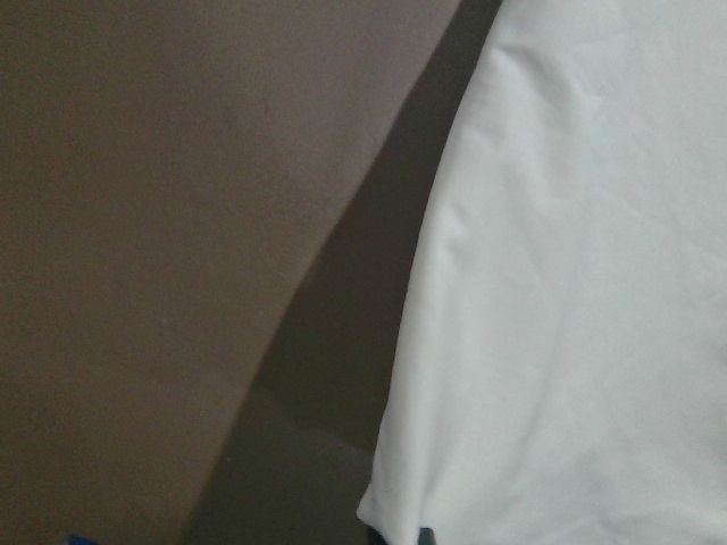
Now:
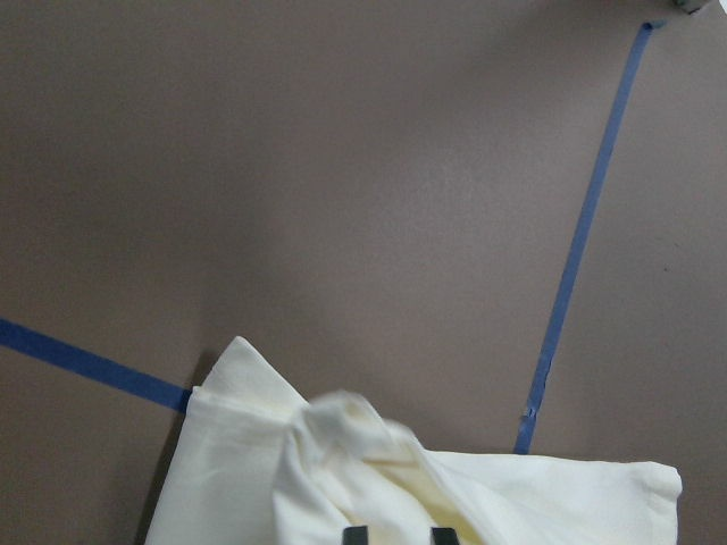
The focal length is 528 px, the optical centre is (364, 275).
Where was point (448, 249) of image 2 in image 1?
out of view
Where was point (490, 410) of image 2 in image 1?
out of view
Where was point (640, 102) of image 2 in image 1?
out of view
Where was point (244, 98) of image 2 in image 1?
out of view
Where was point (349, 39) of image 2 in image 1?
out of view
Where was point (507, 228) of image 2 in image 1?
out of view
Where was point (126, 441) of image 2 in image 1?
out of view
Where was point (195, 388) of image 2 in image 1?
out of view
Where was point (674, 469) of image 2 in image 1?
out of view
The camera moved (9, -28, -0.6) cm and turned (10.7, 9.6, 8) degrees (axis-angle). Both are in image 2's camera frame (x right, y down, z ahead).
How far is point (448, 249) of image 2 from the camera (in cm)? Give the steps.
In image 1: out of view, so can't triangulate
Estimated depth ≈ 29.8 cm
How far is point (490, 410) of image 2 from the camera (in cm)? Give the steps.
In image 1: out of view, so can't triangulate
Estimated depth ≈ 29.7 cm
